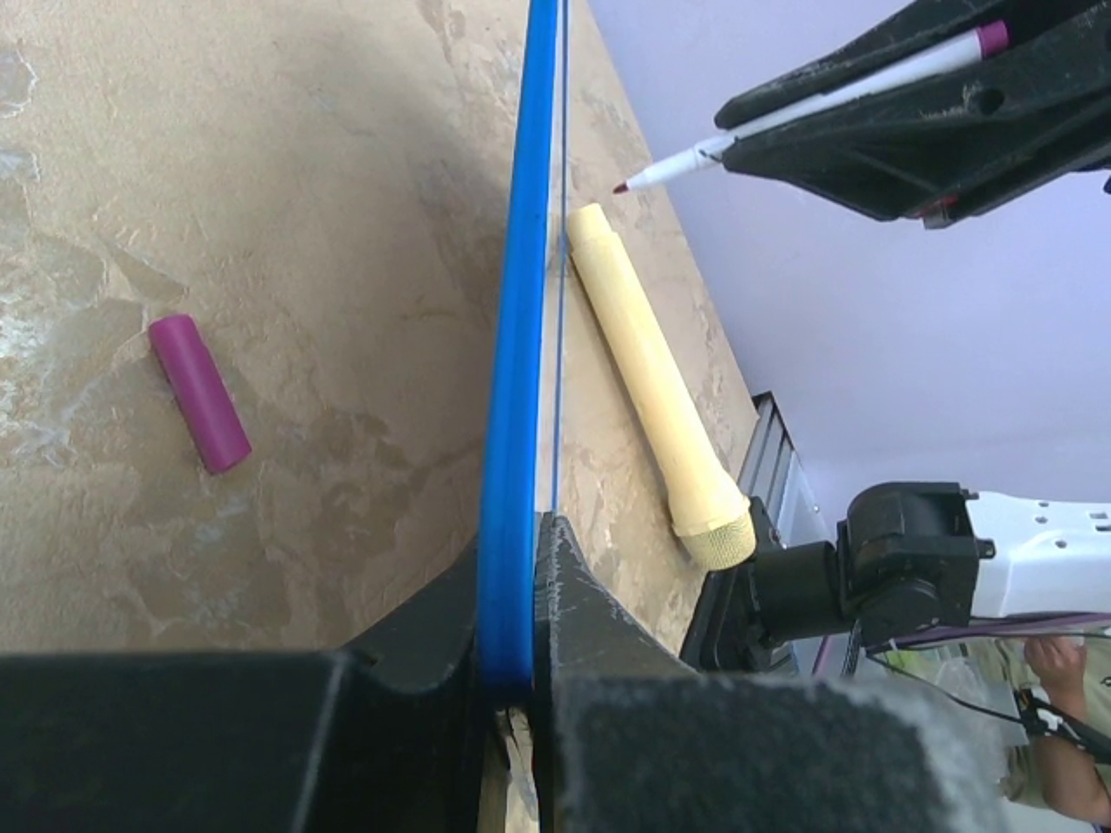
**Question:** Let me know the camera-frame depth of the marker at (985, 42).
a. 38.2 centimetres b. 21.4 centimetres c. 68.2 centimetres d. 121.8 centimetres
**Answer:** b. 21.4 centimetres

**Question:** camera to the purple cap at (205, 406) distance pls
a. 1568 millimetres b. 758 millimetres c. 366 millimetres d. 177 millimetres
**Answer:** d. 177 millimetres

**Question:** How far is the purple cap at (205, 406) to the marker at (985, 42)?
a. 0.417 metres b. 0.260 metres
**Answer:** b. 0.260 metres

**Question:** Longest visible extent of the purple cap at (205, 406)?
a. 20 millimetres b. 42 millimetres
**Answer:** b. 42 millimetres

